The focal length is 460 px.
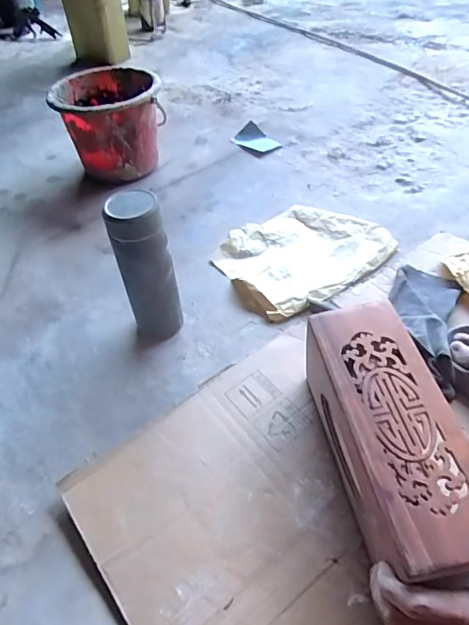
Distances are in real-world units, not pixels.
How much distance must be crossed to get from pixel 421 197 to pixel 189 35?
1.090 meters

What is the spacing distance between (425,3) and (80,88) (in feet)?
4.648

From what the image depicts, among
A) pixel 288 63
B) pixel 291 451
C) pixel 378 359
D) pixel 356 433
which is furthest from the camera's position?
pixel 288 63

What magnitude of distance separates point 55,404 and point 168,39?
4.518 ft

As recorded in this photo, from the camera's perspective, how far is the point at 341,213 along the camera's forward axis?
0.835m

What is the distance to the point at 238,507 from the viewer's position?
1.615 feet

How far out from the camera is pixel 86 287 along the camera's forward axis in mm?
733

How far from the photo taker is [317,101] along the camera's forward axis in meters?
1.159

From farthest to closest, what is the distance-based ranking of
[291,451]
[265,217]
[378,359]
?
[265,217]
[291,451]
[378,359]

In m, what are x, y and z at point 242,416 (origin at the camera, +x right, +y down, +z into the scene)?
(0.009, 0.126, 0.559)

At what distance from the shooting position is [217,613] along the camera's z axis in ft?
1.399

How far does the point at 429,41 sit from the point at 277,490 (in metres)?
1.470

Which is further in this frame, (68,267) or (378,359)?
(68,267)

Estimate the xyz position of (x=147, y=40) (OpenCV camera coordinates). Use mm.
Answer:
(-290, -908, 1542)

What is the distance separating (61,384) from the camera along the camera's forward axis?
62.4cm

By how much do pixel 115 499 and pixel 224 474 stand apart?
0.393 feet

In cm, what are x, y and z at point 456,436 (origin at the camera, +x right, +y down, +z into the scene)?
(19.2, 10.7, 40.0)

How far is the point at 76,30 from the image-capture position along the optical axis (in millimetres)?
1342

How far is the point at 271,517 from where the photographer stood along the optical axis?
1.584 ft

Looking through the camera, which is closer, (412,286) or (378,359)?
(378,359)

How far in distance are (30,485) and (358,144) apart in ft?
3.006

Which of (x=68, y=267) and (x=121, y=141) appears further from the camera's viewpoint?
(x=121, y=141)

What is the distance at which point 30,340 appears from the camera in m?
0.676
